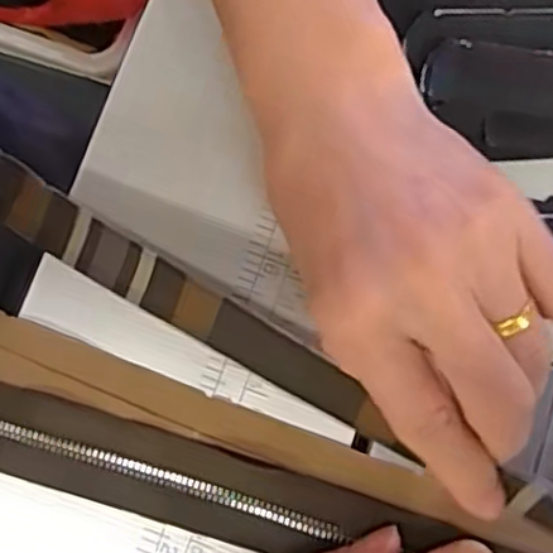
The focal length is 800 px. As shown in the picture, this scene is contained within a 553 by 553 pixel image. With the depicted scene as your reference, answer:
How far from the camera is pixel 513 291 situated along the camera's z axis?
0.700 feet

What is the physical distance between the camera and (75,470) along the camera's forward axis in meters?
0.257

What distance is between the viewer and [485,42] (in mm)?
270

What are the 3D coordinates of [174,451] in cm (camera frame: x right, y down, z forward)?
(-3.3, 5.6, 26.3)

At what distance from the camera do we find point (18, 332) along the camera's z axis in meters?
0.269

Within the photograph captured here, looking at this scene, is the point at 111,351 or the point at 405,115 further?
the point at 111,351

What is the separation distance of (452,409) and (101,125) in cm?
15.3

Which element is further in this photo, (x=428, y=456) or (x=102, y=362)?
(x=102, y=362)

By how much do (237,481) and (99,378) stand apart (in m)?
0.057

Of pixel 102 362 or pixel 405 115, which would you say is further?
pixel 102 362

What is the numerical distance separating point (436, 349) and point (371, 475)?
0.224 feet

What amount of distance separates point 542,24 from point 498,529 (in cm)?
17.0

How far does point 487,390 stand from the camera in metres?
0.209

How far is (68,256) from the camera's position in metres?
0.270

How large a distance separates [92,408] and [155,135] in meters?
0.096

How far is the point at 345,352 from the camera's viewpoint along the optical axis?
0.211 m

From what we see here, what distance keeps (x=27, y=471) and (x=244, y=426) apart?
0.230 ft

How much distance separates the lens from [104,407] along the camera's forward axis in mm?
264

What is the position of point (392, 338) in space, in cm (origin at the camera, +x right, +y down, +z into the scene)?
(2.9, 1.6, 20.6)

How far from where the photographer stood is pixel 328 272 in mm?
205

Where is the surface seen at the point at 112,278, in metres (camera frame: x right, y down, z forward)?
(-0.055, 0.000, 0.267)
